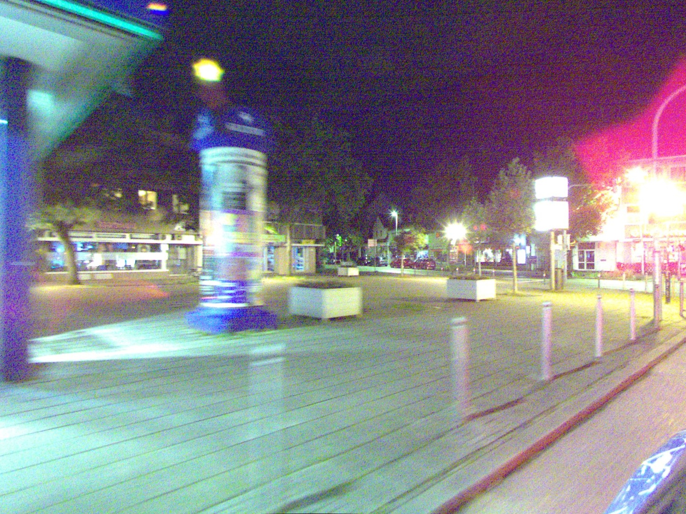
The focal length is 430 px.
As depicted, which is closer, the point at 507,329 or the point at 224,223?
the point at 224,223

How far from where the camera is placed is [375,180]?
27.9 m

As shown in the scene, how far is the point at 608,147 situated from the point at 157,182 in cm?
3735

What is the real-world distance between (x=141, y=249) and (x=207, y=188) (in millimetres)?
24308

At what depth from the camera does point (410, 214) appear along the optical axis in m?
73.4

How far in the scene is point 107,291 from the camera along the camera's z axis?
56.4ft

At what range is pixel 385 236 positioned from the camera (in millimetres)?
78923

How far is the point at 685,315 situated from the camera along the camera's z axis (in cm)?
1176

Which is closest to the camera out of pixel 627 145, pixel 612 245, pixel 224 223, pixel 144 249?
pixel 224 223

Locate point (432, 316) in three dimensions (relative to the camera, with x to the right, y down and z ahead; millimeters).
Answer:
(2103, 1366, 10309)

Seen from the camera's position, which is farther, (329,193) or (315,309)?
(329,193)

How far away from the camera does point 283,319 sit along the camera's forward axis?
9.49 meters

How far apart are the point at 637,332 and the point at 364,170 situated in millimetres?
21226

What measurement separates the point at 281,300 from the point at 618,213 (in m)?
34.8

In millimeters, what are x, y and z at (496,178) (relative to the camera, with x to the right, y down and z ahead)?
(6203, -3091, 17782)

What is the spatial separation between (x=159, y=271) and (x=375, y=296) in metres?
20.3

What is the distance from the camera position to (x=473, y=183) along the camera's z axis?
2070 inches

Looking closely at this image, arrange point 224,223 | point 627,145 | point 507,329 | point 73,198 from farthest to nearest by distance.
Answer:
point 627,145 > point 73,198 > point 507,329 > point 224,223

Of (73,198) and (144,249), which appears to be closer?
(73,198)

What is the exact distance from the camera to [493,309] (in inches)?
473

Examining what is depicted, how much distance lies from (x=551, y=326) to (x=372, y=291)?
9.58 m

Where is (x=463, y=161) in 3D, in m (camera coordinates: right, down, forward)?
(14.85, -11.49, 53.97)

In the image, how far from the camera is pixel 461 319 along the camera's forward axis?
10003mm
